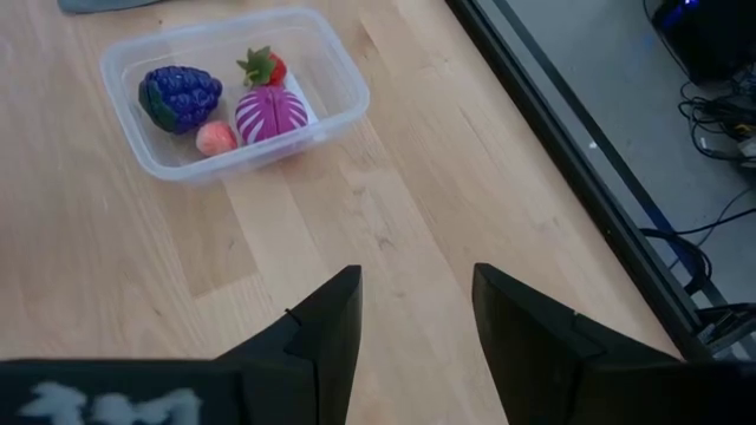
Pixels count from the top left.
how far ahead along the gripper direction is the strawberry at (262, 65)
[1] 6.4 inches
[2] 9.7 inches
2

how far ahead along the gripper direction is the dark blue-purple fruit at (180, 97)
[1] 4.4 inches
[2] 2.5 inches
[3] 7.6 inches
3

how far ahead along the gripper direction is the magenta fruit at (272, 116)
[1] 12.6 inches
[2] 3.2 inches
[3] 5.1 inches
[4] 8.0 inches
4

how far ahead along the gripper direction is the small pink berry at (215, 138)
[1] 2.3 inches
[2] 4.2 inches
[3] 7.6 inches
3

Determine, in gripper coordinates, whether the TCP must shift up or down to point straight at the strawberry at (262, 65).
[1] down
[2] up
2

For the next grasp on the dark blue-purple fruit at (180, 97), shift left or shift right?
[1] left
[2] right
1

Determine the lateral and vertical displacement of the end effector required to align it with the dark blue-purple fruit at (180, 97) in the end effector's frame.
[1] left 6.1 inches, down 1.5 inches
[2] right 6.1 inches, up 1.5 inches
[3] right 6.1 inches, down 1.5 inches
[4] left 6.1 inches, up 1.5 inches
4

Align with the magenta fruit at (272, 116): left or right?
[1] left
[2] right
1

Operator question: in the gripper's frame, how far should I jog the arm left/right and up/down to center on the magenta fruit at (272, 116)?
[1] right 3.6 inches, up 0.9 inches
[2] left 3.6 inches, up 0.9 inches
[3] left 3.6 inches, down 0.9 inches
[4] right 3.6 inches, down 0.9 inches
2

